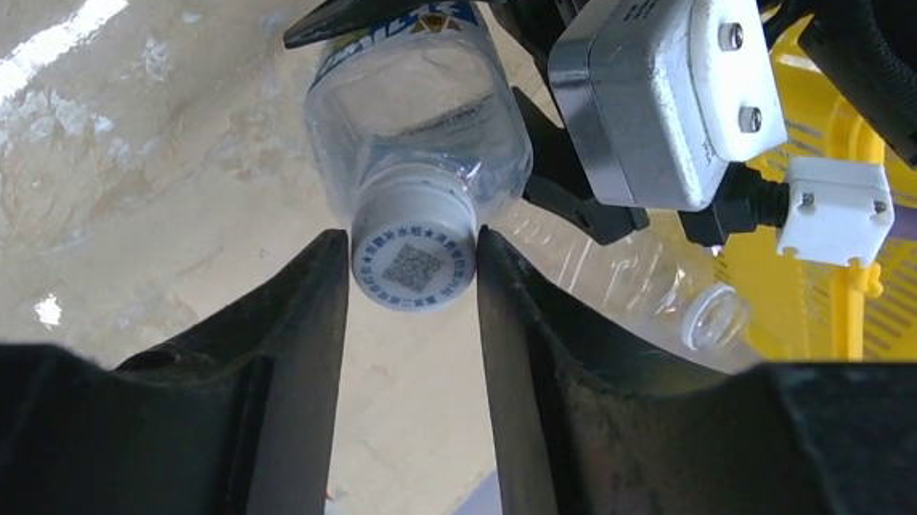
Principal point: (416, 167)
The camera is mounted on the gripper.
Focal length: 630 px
Give the position of the bottle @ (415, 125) in the camera frame (x right, y down, z forward), in centimeters.
[0.0, -1.2, 18.1]
